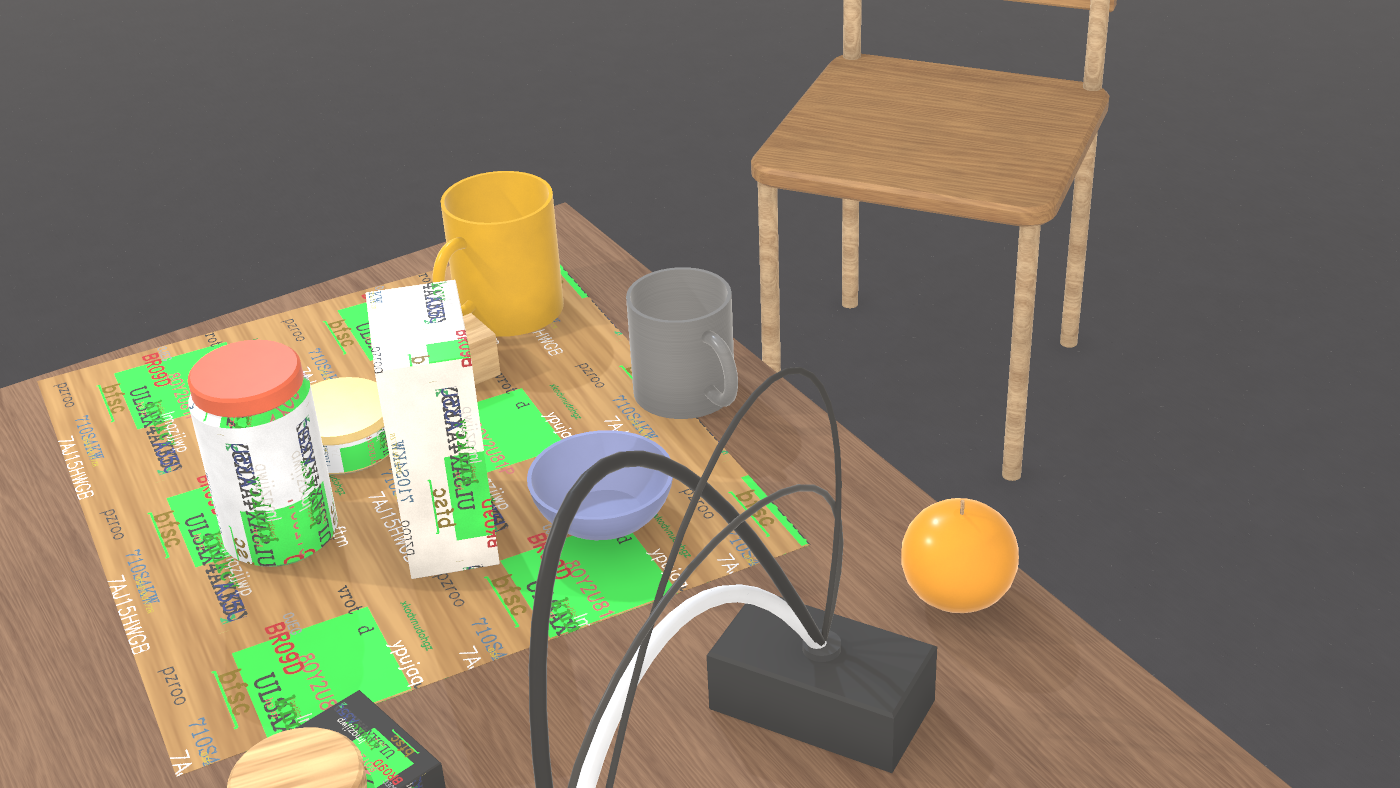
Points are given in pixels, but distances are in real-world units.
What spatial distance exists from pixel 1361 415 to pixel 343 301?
5.905 ft

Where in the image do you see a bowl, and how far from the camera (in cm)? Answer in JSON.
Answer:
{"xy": [608, 499], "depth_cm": 125.7}

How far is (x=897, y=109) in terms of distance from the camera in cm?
261.9

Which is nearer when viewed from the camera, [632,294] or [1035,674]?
[1035,674]

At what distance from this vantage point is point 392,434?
113.1cm

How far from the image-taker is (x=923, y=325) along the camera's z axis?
2978 mm

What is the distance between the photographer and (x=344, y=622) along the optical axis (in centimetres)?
116.7

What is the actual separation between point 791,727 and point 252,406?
0.402 meters

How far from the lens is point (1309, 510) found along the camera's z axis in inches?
99.80

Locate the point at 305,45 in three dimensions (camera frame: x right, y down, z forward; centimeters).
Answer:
(-90.8, -80.2, 405.9)

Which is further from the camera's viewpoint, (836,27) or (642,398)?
(836,27)

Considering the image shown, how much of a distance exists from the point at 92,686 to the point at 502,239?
1.543 feet

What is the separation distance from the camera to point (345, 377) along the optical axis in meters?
1.344

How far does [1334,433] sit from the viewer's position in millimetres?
2683

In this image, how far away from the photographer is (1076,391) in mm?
2802

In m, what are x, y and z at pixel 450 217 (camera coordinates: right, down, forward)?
(-0.198, -0.140, 1.401)

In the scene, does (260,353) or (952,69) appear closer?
(260,353)

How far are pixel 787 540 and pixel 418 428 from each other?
26.8 cm
